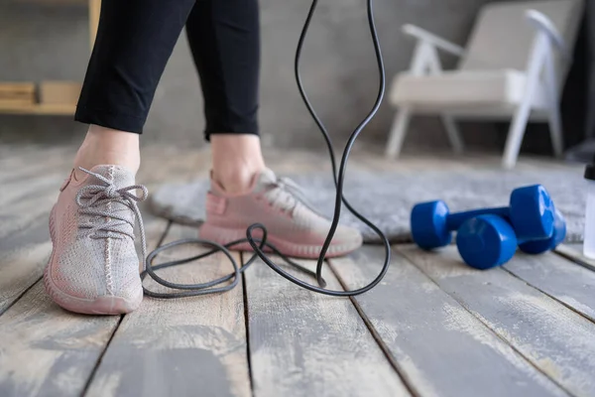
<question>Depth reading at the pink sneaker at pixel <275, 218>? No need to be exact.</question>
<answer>About 1307 millimeters</answer>
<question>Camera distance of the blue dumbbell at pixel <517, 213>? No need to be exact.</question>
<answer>About 1266 millimeters</answer>
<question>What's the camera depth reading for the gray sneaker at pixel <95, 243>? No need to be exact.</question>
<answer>About 1072 millimeters</answer>
